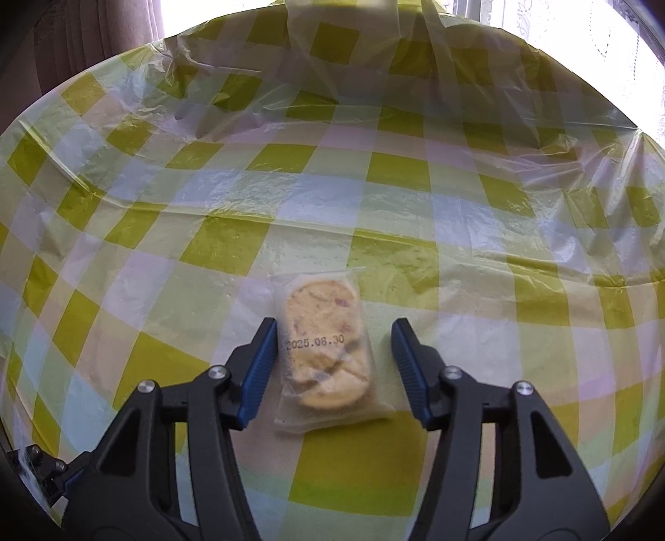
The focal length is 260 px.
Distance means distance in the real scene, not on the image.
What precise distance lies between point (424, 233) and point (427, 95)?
224 mm

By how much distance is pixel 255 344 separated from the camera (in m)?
0.095

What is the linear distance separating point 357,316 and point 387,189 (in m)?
0.123

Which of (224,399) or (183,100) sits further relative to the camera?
(183,100)

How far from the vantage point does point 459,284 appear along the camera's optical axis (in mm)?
143

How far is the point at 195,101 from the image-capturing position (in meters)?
0.257

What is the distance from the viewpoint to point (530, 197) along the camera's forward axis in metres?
0.201

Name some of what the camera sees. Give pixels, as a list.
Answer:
- clear dated packet [322, 345]

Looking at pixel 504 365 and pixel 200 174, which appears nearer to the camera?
pixel 504 365

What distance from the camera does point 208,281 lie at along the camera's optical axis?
144mm

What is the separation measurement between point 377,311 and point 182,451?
129mm

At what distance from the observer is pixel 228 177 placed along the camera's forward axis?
0.212 m

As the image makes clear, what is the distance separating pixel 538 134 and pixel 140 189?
0.486m

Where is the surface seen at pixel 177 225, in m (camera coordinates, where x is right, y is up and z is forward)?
(-0.126, 0.027, 0.175)

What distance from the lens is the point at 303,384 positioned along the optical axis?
3.79 inches

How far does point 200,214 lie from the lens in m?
0.181

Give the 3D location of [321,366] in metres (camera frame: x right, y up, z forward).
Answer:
(-0.006, -0.044, 0.100)

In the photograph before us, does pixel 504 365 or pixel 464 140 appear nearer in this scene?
pixel 504 365
